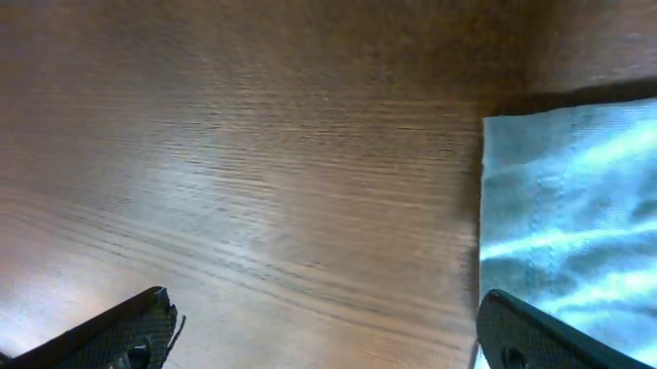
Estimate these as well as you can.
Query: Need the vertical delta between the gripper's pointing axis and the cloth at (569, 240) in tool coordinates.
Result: 1.5 cm up.
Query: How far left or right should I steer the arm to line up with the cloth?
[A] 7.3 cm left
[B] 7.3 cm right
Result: B
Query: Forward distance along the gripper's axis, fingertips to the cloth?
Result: 1.1 cm.
